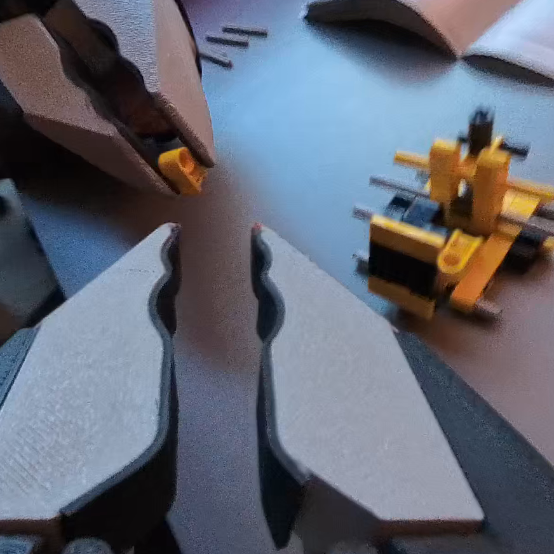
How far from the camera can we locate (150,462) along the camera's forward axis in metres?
0.07

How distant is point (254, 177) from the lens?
10.23 inches

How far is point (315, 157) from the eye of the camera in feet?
0.84

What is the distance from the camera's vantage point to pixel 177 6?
0.17 meters

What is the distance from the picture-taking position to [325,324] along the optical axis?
0.10 m

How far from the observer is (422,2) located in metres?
0.27

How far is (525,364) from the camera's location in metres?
0.17

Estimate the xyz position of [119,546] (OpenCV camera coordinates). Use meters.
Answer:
(-0.022, 0.038, 0.069)

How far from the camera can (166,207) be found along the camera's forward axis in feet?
0.87

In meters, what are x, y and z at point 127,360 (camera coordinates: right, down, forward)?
(-0.026, 0.014, 0.085)

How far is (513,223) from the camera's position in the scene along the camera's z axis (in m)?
0.19
